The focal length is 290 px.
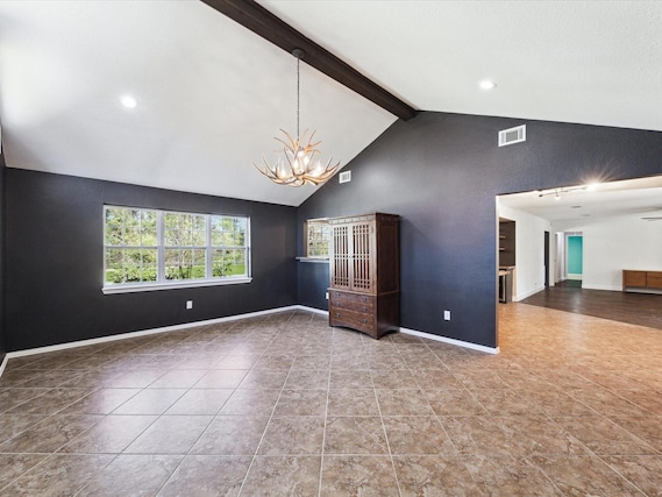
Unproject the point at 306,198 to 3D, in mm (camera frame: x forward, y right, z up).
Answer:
(6328, -517, 1078)

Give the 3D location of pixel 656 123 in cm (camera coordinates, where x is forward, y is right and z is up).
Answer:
(249, 283, 108)

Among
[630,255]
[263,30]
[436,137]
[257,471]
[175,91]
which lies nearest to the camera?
[257,471]

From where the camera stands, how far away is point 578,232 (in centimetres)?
1035

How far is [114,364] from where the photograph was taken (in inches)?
137

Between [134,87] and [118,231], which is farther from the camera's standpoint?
[118,231]

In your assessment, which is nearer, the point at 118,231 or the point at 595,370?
the point at 595,370

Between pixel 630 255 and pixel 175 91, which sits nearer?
pixel 175 91

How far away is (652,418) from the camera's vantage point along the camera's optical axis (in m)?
2.24

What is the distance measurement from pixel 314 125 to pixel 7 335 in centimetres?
478

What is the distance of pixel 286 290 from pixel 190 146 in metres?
3.44

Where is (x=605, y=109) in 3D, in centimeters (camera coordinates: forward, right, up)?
(252, 241, 121)

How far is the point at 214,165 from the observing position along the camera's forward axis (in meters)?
4.64

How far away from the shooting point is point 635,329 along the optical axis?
454cm

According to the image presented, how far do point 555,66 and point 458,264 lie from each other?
2.46 metres

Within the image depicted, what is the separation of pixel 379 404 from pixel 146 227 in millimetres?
4443

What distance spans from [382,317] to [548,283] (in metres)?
8.32

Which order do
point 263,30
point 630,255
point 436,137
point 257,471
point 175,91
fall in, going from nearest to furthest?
point 257,471 → point 263,30 → point 175,91 → point 436,137 → point 630,255

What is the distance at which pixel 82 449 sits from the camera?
2005 mm

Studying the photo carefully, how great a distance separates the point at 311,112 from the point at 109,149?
2.68m

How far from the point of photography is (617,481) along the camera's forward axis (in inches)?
65.2

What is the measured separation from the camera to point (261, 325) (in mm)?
5185

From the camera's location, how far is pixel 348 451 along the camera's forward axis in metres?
1.95
